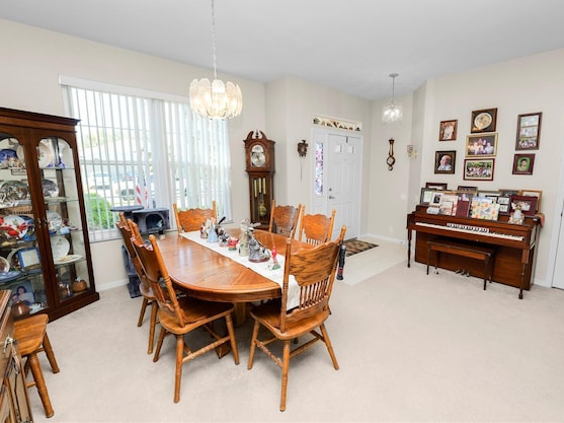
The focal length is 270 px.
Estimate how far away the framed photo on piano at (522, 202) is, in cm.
313.7
